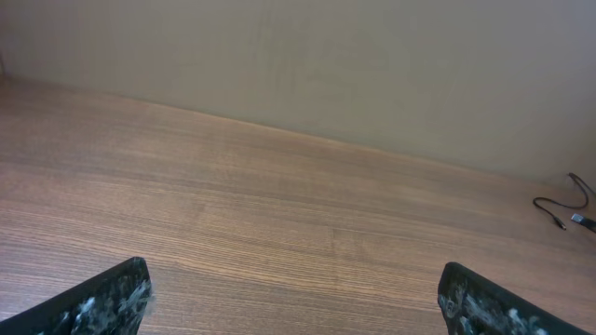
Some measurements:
### Camera-to-spot at pixel (x=366, y=320) range?
287 millimetres

### Could you estimate how far the spot at pixel (x=579, y=135) is from the camera?
645 millimetres

### Camera-wise, the spot at pixel (x=128, y=268) or the spot at pixel (x=236, y=285), which is closer?
The spot at pixel (x=128, y=268)

### what is distance of the spot at pixel (x=486, y=290) to the camera
74 millimetres

### what's the real distance the spot at pixel (x=206, y=77) to the spot at pixel (x=579, y=135)
795 millimetres

### Estimate the distance that separates the spot at pixel (x=402, y=146) and the spot at pixel (x=128, y=268).
643 millimetres

### the spot at pixel (x=206, y=77) further than 860 millimetres from cam
Answer yes or no.
No

